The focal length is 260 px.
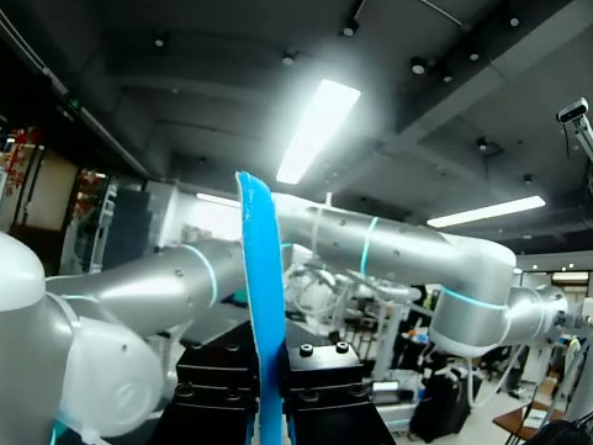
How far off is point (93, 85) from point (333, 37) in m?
2.581

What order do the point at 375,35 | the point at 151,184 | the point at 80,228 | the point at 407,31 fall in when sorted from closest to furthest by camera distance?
the point at 407,31, the point at 375,35, the point at 80,228, the point at 151,184

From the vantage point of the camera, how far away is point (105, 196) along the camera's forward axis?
3.234 m

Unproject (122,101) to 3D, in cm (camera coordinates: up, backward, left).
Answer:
(161.4, -256.9, 220.8)

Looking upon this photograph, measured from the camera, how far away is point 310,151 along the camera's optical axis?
8.388ft

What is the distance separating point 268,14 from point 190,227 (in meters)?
3.480

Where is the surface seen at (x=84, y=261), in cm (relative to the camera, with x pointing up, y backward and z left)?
(-59.6, -298.3, 322.0)

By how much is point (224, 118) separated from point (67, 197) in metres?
2.920

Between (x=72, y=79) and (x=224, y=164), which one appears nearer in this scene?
(x=72, y=79)

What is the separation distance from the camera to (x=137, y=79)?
7.124ft

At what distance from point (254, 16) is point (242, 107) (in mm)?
1233

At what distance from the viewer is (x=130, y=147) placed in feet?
10.363

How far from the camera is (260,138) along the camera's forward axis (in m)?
3.240

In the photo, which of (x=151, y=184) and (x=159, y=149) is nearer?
(x=159, y=149)

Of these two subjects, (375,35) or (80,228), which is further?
(80,228)

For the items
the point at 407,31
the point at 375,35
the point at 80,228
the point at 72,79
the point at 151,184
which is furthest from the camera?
the point at 151,184

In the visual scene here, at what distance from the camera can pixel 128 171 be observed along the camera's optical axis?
3.776 meters

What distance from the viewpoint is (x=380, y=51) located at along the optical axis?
1.686 m

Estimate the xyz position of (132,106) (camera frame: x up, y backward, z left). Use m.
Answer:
(1.619, -2.784, 2.186)

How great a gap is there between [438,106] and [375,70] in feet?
2.024

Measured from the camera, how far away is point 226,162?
404.8 cm

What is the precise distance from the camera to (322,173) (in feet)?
12.511

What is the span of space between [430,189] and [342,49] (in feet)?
7.850
